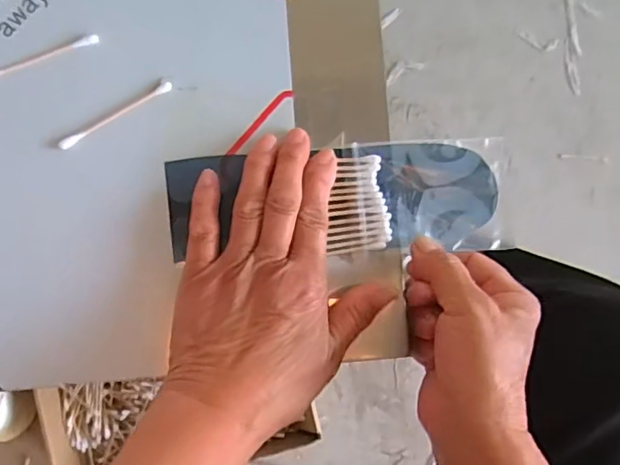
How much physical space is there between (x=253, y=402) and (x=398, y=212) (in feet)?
0.453

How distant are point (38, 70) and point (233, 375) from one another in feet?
0.678

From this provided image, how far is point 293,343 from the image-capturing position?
11.30 inches

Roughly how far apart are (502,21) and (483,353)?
73.0 cm

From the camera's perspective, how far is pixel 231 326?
288 mm

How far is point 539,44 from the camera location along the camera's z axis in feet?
2.838

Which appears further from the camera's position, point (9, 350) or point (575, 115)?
point (575, 115)

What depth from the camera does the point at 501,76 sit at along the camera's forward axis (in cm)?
87.0

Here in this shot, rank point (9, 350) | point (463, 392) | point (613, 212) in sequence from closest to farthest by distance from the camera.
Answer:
point (463, 392) < point (9, 350) < point (613, 212)

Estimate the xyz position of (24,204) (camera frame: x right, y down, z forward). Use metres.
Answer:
(-0.161, -0.016, 0.317)

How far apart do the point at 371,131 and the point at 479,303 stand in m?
0.120

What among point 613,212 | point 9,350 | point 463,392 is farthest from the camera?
point 613,212

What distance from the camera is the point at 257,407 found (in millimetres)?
272

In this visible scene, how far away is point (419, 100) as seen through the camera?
0.842 metres

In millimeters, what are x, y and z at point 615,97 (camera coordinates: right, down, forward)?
(458, -202, 869)

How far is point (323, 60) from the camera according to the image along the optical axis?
343 millimetres

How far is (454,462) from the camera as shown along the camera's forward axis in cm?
27.7

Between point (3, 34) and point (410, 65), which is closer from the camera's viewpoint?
point (3, 34)

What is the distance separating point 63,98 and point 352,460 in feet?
2.045

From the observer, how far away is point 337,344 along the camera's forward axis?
0.301 metres

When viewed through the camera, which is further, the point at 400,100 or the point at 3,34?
the point at 400,100

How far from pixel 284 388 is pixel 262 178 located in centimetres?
11.3

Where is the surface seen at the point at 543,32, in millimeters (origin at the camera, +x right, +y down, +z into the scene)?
(349, -299, 865)
